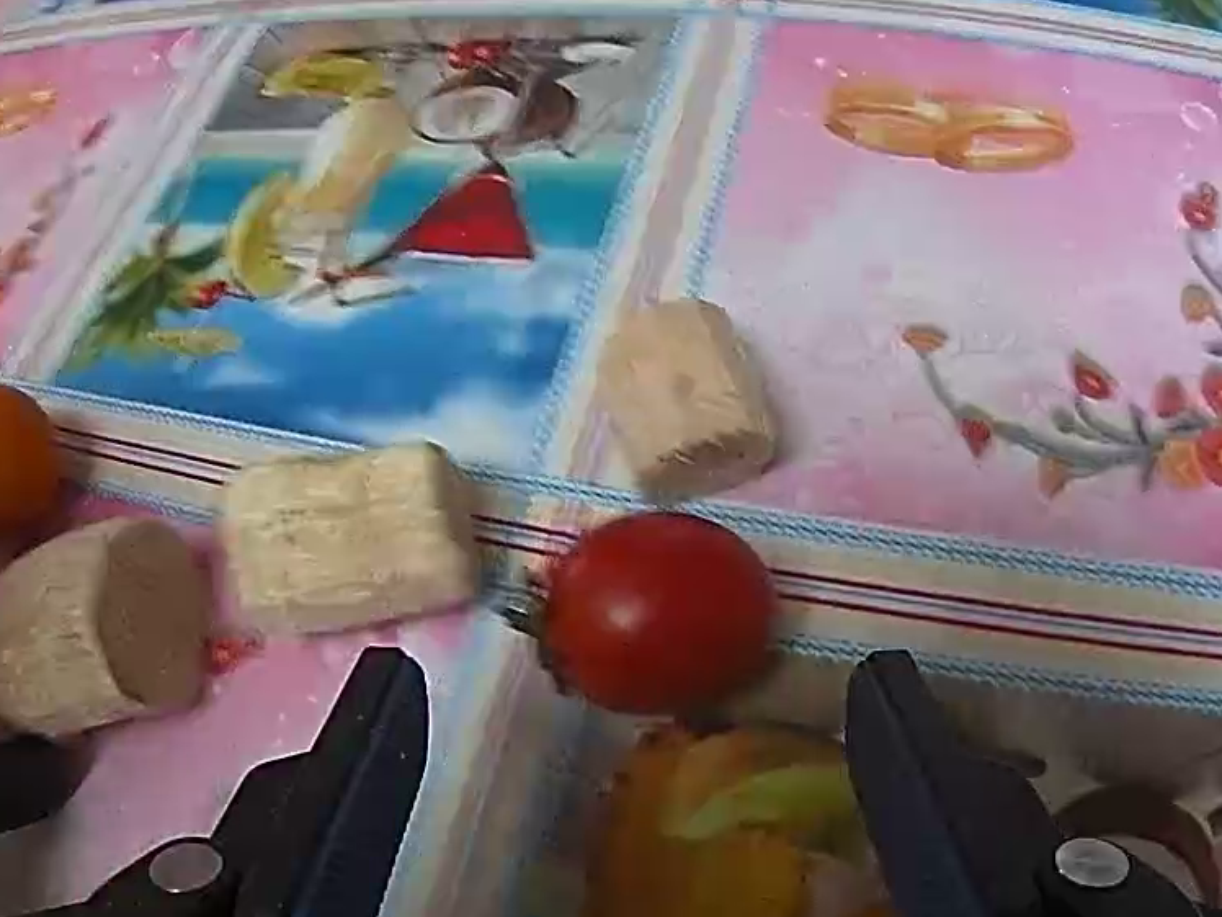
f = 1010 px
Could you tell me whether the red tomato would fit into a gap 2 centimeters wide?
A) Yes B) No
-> B
